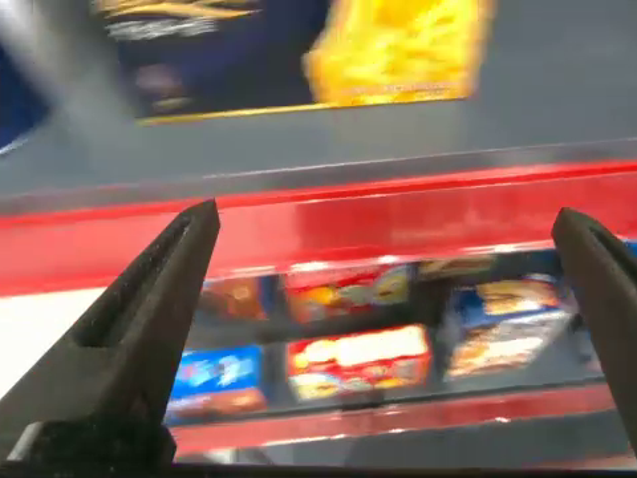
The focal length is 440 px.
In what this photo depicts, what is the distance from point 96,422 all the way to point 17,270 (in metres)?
0.169

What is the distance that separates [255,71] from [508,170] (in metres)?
0.118

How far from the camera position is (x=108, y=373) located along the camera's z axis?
74 mm

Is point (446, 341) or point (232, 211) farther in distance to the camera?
point (446, 341)

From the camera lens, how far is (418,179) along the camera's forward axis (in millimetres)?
186

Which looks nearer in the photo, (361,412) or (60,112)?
(60,112)

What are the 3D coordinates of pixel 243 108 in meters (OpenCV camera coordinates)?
(-0.035, -0.061, 0.208)

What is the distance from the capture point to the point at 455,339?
44.5 centimetres

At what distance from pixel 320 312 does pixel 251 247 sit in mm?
359

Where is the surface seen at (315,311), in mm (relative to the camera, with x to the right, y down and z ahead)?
(-3, 89, 543)

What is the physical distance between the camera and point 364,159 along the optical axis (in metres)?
0.188

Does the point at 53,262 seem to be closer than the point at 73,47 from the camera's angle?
Yes

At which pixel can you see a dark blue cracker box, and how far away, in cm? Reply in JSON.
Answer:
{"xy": [312, 53], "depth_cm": 18.4}

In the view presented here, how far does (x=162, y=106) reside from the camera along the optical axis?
0.682ft

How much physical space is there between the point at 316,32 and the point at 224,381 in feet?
1.216

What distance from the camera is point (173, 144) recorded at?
20.6cm

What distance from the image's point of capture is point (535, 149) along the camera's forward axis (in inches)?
7.28

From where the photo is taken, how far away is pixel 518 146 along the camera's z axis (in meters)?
0.185
